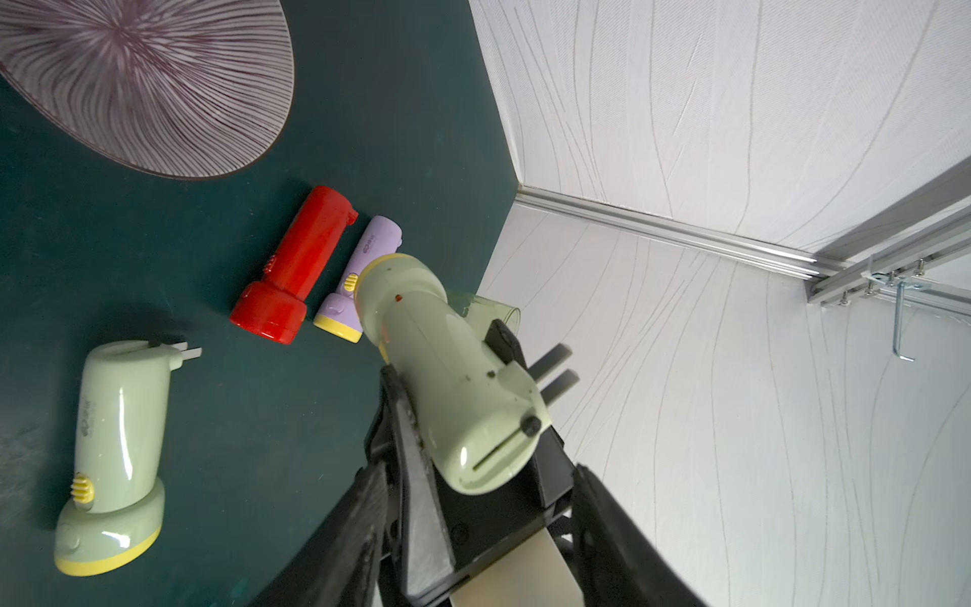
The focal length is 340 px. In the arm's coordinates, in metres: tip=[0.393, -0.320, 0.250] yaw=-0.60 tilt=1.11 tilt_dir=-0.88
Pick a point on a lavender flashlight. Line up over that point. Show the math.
Lavender flashlight: at (335, 319)
Going straight down, the gripper lands at: (458, 472)
Gap right in the image ~ 0.101 m, after correcting for the viewing angle (in raw pixels, the point is left of the landing spot)
Gap up in the image ~ -0.121 m, after correcting for the viewing angle (in raw pixels, the point is above the landing spot)
Image right, in the arm's axes = (cos(yaw), sin(yaw)) = (cos(-0.60), sin(-0.60)) = (0.825, -0.565)
Image up, in the arm's axes = (-sin(yaw), cos(yaw)) = (0.565, 0.825)
Move = gap right * image right + gap up * image up = 0.101 * (0.825, -0.565) + (-0.121) * (0.565, 0.825) = (0.015, -0.157) m
Target = tip + move = (0.393, -0.320) + (0.015, -0.157) = (0.408, -0.477) m
Length of the move = sqrt(0.015**2 + (-0.157)**2) = 0.158 m
Lined up before the move (within 0.02 m)? 0.158 >= 0.02, so no
